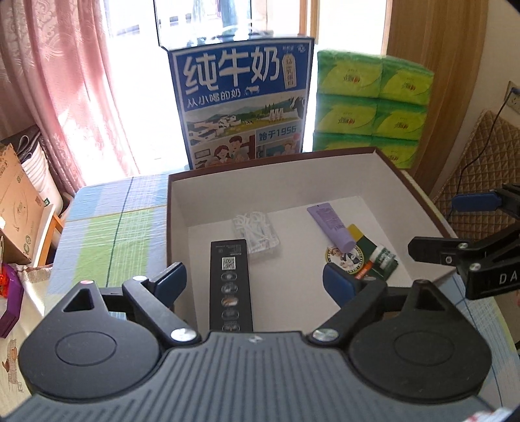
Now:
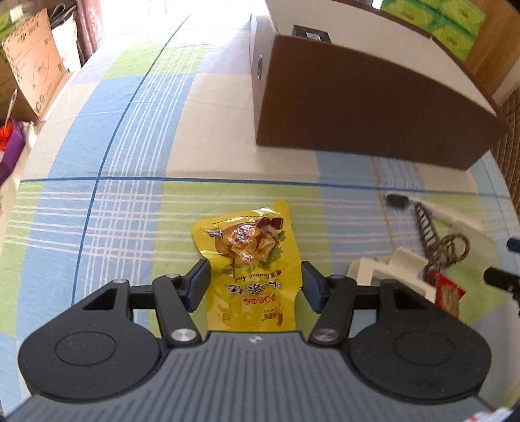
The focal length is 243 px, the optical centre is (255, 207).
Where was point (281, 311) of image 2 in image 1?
out of view
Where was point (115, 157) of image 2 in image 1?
hidden
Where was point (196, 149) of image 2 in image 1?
hidden
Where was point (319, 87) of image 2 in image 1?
hidden
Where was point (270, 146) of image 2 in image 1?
hidden
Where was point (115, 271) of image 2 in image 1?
out of view
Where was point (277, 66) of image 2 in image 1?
hidden
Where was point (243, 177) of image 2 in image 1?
hidden
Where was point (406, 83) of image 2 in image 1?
hidden
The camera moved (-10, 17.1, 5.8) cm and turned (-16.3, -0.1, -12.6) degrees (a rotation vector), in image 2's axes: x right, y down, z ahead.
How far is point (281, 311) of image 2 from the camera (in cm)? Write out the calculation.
Match in image 1: out of view, so can't triangulate
Depth ≈ 14.1 cm
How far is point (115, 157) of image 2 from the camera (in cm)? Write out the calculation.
Match in image 1: hidden, so can't triangulate
Depth ≈ 21.3 cm
